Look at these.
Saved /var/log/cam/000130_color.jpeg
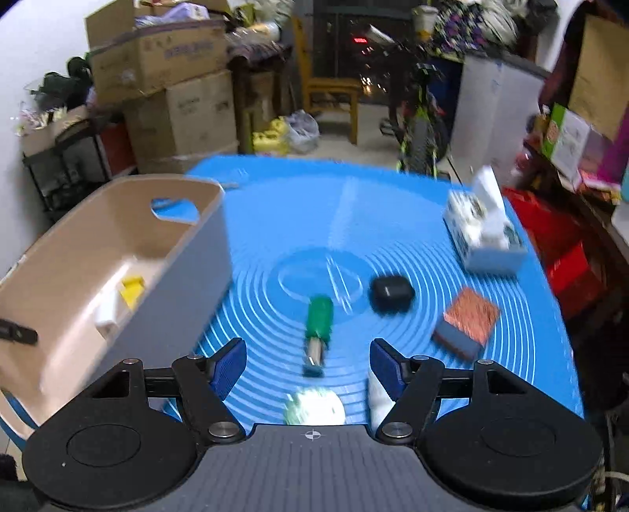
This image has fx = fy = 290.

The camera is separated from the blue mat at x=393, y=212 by four hundred fifty-three millimetres.
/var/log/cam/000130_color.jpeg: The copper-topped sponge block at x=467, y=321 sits two hundred fifty-nine millimetres from the camera.
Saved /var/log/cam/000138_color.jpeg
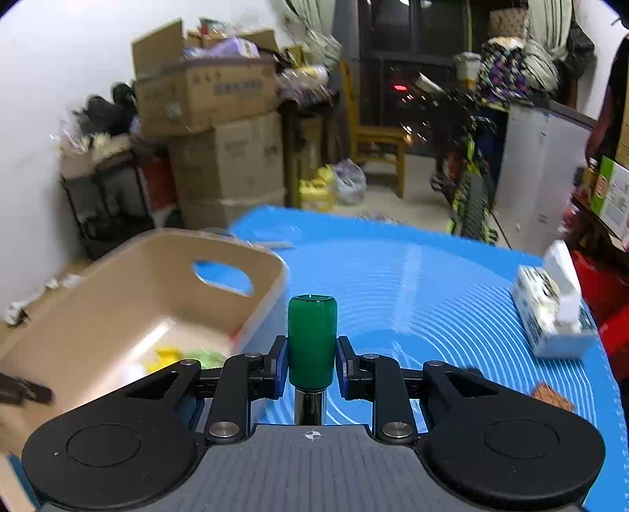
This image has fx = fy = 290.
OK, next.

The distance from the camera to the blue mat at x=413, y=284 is four hundred five millimetres.
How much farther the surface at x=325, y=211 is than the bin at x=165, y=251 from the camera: one thousand two hundred forty-three millimetres.
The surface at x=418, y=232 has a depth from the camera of five hundred twenty-eight millimetres.
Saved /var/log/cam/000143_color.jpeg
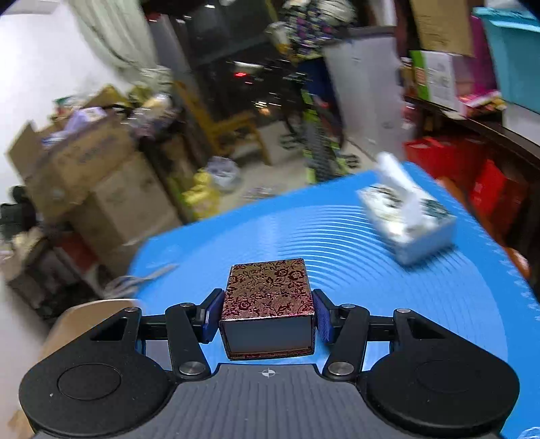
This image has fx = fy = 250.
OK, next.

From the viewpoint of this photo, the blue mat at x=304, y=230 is four hundred twenty-seven millimetres away.
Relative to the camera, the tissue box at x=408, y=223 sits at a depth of two hundred seventy-one millimetres.
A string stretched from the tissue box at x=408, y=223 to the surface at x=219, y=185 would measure one thousand five hundred fifty-eight millimetres.
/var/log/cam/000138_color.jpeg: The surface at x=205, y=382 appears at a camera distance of eighty-four millimetres.
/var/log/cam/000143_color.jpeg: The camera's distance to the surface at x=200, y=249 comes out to four hundred ninety-three millimetres.
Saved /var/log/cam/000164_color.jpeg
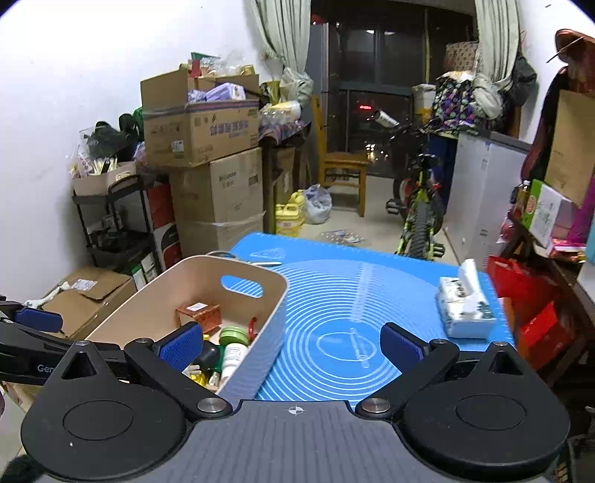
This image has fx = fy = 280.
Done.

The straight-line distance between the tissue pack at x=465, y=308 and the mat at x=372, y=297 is one hundred ninety-four millimetres.
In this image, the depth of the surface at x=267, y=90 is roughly one thousand seven hundred seven millimetres.
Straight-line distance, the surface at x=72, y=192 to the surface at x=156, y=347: one thousand three hundred seventeen millimetres.
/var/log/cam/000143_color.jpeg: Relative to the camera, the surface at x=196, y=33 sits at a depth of two thousand one hundred sixteen millimetres.
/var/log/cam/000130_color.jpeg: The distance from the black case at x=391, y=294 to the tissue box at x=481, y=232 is one hundred fifty-five millimetres.
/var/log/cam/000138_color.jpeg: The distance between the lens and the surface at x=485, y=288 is three hundred ninety-one millimetres.
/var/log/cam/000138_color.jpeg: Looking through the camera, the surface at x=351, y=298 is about three hundred eighty-six millimetres away.
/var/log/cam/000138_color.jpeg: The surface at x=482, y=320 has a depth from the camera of three hundred thirty-eight millimetres.
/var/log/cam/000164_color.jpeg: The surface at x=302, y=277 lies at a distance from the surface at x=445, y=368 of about five hundred forty-three millimetres.
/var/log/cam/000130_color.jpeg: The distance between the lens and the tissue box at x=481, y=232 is three hundred thirty millimetres.
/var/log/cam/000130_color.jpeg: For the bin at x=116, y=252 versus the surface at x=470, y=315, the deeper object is the bin at x=116, y=252.
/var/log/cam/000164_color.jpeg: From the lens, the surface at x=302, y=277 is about six hundred fourteen millimetres away.
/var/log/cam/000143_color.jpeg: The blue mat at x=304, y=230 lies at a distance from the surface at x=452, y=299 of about two hundred sixty-three millimetres.
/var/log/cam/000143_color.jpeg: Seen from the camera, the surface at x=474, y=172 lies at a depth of six hundred eighty-five millimetres.
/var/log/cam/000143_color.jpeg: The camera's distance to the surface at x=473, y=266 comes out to two hundred forty-seven millimetres.
